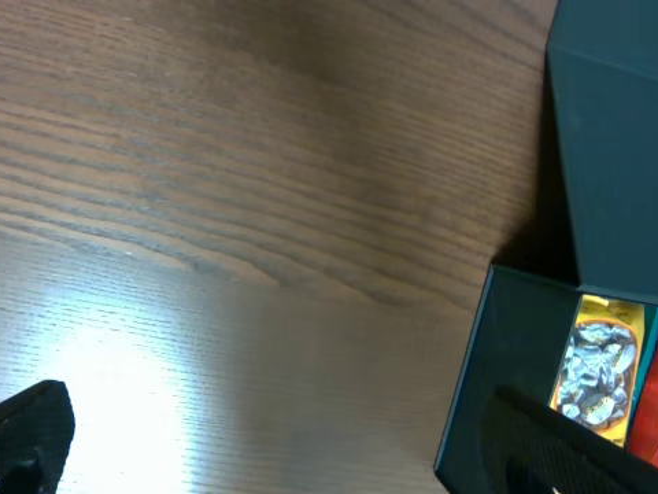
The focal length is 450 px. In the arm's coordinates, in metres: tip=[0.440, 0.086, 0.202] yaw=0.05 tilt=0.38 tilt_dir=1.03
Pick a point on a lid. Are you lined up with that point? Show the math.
Lid: pixel (627, 43)
Spot straight below the gripper: (203, 254)
Error right in the picture ≈ 0.321 m
Error up in the picture ≈ 0.156 m
Picture right, in the arm's axes = (cos(yaw), sin(yaw)) = (cos(0.05), sin(0.05)) = (0.999, 0.050)
Picture up, in the arm's axes = (-sin(yaw), cos(yaw)) = (-0.050, 0.999)
Move = error right × picture right + error up × picture up = 0.321 × (0.999, 0.050) + 0.156 × (-0.050, 0.999) = (0.313, 0.172) m
New position = tip + move = (0.440, 0.086) + (0.313, 0.172) = (0.753, 0.258) m
Length of the move = √(0.313² + 0.172²) = 0.357 m
Lined up (within 0.02 m)? 0.357 ≥ 0.02, so no
